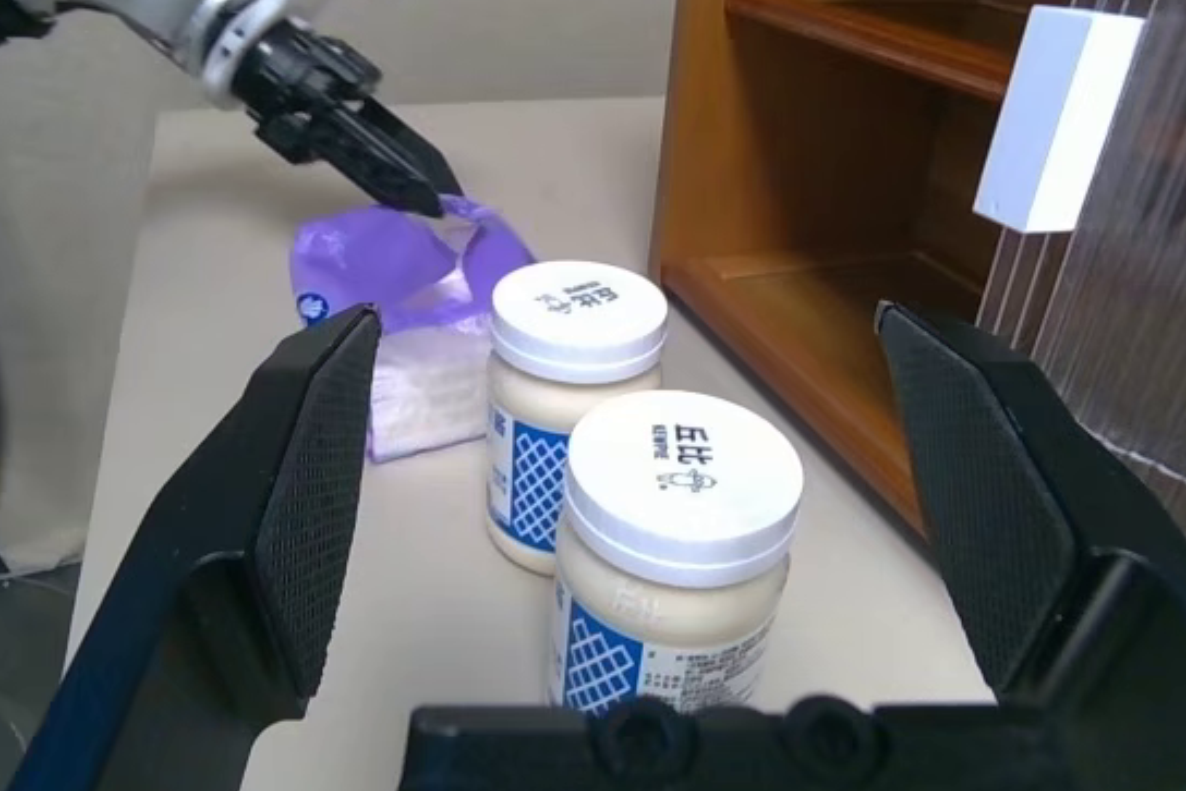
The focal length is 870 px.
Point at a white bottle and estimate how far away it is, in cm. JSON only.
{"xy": [683, 500], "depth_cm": 17.1}
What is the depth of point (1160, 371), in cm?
18.7
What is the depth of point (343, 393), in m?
0.094
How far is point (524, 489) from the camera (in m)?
0.246
